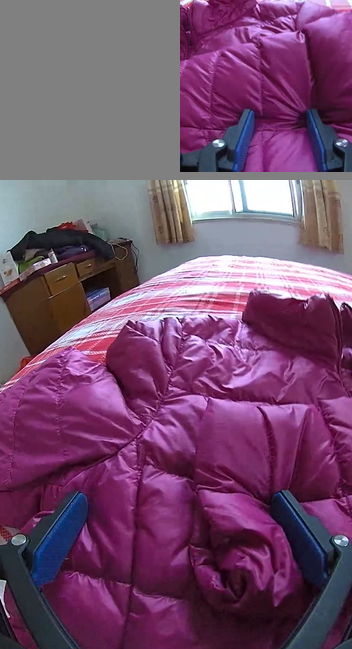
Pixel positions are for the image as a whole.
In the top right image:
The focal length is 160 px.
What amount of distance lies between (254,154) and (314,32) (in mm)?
111

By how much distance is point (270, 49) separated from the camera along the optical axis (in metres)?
0.140

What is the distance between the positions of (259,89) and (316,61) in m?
0.050

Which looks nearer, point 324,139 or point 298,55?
point 324,139

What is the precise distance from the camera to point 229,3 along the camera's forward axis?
0.223 metres

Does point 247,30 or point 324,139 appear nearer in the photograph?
point 324,139

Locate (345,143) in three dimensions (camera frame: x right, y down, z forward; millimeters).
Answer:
(42, 32, 78)

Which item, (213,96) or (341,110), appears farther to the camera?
(213,96)

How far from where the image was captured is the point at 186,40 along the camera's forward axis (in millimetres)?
229

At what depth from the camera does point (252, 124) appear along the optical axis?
11.8cm

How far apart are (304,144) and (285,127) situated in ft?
0.069

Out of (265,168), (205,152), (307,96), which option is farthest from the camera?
(307,96)

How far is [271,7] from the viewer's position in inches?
8.31

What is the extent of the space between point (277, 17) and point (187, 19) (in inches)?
5.75

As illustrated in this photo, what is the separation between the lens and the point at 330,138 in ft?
0.282

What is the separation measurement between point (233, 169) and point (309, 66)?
93mm

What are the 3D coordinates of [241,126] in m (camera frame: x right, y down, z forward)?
(-0.016, 0.027, 0.103)

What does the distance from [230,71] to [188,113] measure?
0.054 m

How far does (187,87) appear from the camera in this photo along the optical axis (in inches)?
5.72

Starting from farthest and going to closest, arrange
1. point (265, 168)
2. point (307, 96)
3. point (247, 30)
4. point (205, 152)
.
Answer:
point (247, 30)
point (307, 96)
point (265, 168)
point (205, 152)

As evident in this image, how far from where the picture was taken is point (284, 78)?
0.128 meters

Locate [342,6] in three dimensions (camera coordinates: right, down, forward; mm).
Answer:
(111, -116, 200)

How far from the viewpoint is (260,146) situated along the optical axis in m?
0.109
